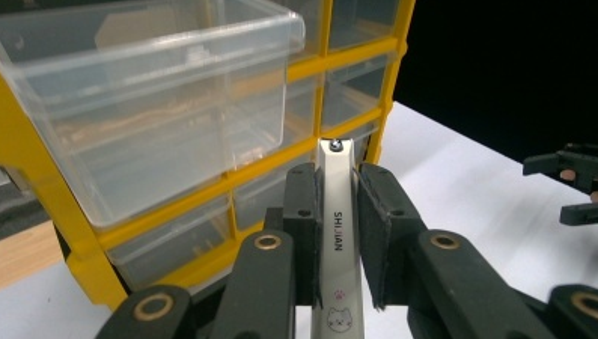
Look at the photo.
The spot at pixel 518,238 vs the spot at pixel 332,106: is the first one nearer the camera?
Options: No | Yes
No
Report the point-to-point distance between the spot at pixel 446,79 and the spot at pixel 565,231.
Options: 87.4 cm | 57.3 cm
87.4 cm
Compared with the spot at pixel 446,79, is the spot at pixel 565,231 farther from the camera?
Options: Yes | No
No
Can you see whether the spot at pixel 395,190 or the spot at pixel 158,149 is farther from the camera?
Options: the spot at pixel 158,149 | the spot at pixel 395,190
the spot at pixel 158,149
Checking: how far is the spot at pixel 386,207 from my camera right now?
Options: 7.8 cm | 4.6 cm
7.8 cm
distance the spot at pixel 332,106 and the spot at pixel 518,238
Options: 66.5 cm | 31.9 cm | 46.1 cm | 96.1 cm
31.9 cm
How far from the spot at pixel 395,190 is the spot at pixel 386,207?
1.0 cm
